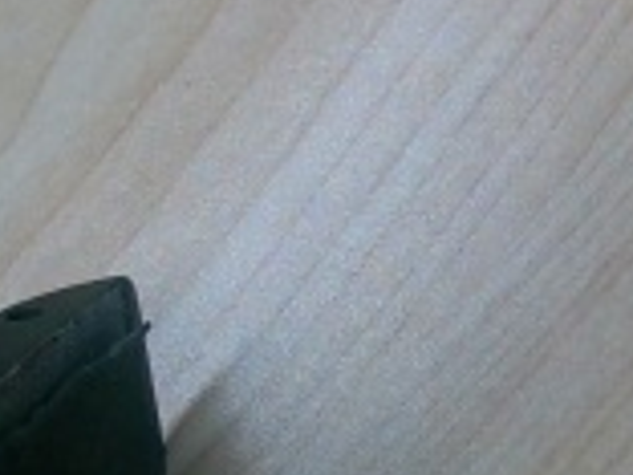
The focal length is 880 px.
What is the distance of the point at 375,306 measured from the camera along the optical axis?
0.107 metres

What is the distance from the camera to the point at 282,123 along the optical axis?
4.76 inches

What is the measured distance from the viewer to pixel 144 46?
0.130 meters

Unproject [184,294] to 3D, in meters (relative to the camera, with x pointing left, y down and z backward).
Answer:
(0.015, 0.007, -0.113)

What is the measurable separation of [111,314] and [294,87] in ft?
0.161

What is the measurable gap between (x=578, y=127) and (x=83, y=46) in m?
0.068

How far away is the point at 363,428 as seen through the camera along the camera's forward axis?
10.1 cm

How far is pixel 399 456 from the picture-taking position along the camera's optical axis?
3.89 inches

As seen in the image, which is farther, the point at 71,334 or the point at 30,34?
the point at 30,34

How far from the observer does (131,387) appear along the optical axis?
8.6cm

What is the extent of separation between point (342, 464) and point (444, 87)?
51mm

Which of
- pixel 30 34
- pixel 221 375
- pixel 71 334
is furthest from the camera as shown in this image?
pixel 30 34

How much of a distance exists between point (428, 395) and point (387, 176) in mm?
30

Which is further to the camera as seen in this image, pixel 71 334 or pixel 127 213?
pixel 127 213

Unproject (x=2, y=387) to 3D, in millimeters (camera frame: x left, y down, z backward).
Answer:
(22, 11, -70)

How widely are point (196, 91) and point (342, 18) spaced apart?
0.022 m

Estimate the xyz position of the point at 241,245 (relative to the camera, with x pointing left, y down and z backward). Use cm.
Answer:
(0.9, 0.1, -11.4)

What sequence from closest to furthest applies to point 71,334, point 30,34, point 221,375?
point 71,334, point 221,375, point 30,34

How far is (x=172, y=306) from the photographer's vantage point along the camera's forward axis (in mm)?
112

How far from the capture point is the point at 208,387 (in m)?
0.107

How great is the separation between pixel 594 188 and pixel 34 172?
71mm

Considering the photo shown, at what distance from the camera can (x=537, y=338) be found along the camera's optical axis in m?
0.101
